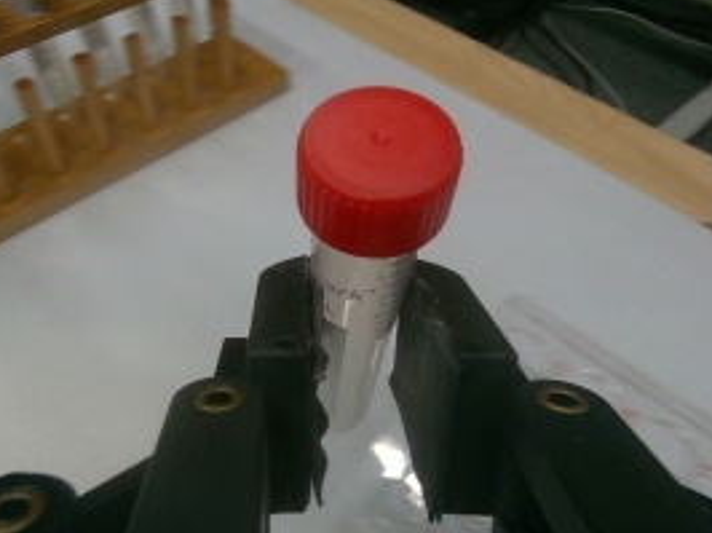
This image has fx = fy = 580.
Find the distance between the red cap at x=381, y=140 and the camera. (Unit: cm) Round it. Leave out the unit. 6
